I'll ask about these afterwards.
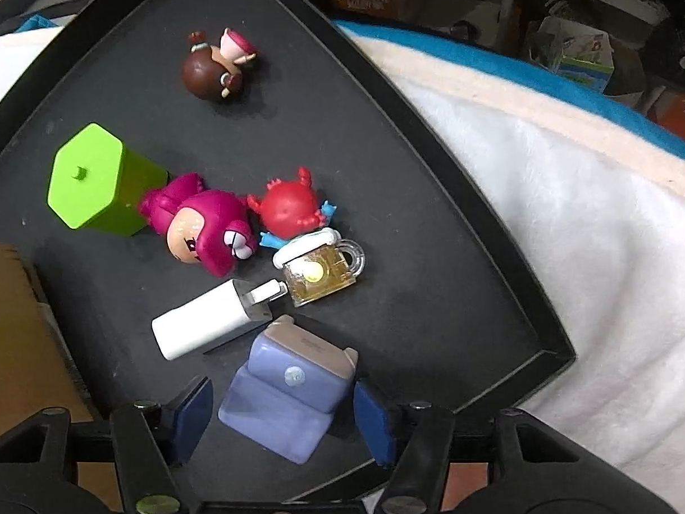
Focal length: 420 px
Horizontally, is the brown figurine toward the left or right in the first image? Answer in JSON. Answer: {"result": "left"}
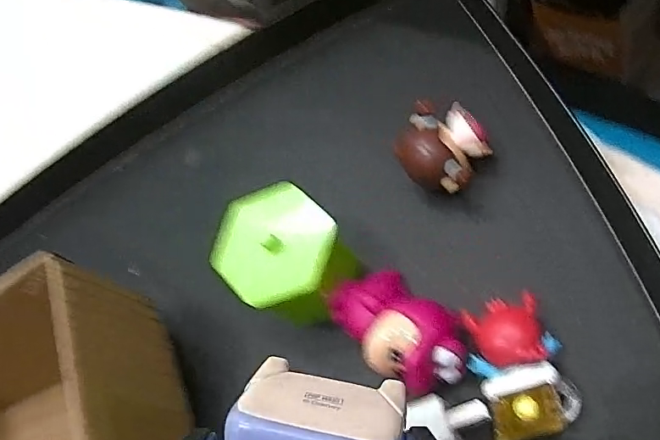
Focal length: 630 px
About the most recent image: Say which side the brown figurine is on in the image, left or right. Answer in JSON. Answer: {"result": "right"}
